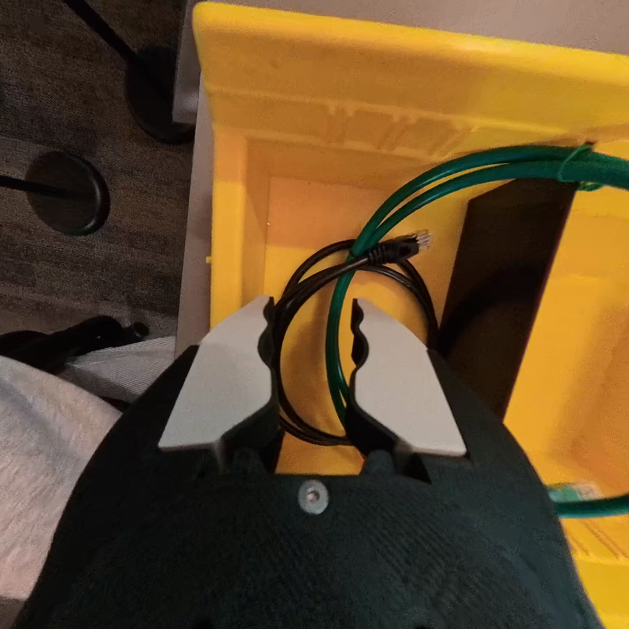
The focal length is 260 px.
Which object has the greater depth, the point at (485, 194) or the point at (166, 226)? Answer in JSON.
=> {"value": "point at (166, 226)"}
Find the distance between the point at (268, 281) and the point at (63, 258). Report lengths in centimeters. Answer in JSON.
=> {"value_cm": 109.3}
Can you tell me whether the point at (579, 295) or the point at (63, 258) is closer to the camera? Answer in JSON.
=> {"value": "point at (579, 295)"}
